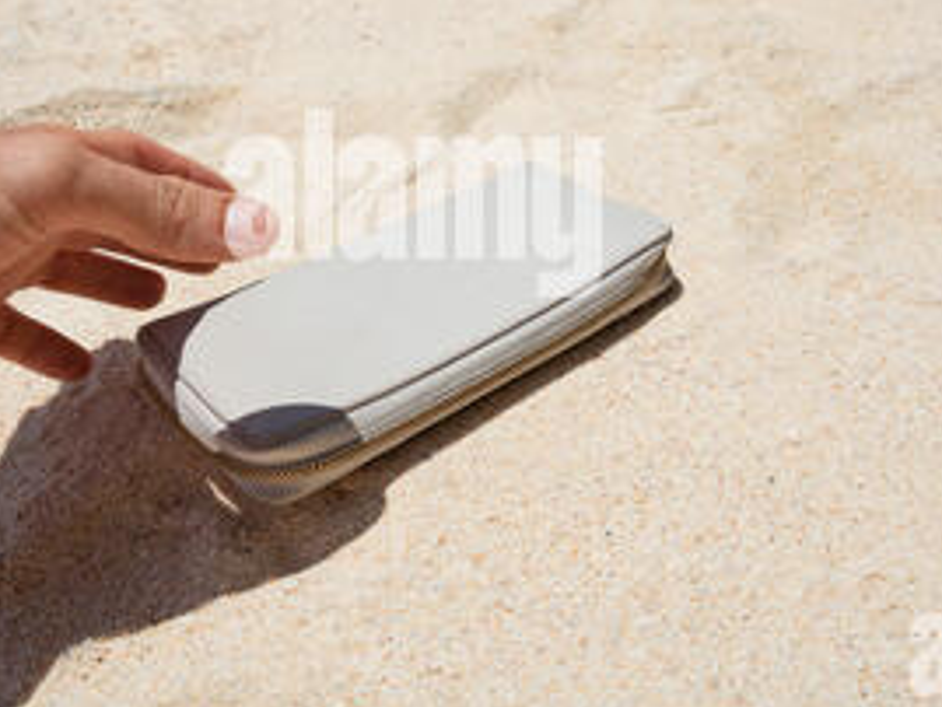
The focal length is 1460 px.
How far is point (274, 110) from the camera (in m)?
0.675
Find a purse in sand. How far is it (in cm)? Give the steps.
Location: (400, 327)
Opposite edges: (176, 418), (660, 222)
Span in the image = sqrt((660 - 176)^2 + (418 - 222)^2) = 522 px
Physical span: about 17.5 cm
Distance from the camera = focal length * physical span / span in the image = 1460 * 17.5 / 522 = 48.9 cm
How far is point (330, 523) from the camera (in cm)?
46.3
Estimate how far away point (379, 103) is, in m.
0.668
